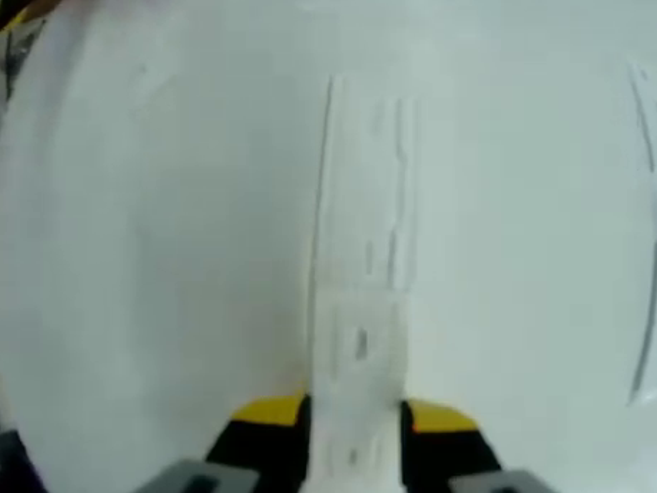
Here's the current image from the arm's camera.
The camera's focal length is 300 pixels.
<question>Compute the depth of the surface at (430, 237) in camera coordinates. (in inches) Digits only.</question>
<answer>4.9</answer>
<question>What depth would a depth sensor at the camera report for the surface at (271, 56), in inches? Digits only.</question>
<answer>5.0</answer>
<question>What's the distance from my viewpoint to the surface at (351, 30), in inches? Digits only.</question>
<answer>5.0</answer>
